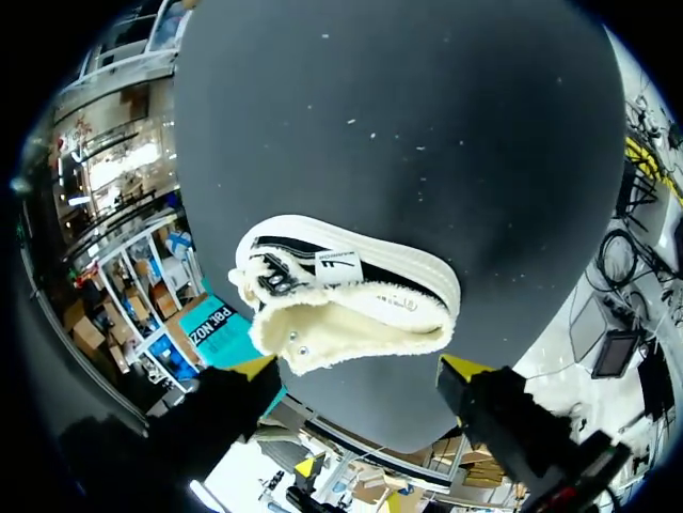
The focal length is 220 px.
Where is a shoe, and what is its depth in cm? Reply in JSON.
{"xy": [335, 294], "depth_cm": 15.2}
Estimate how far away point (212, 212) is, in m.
0.34
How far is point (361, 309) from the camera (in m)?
0.22
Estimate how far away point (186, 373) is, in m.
2.59
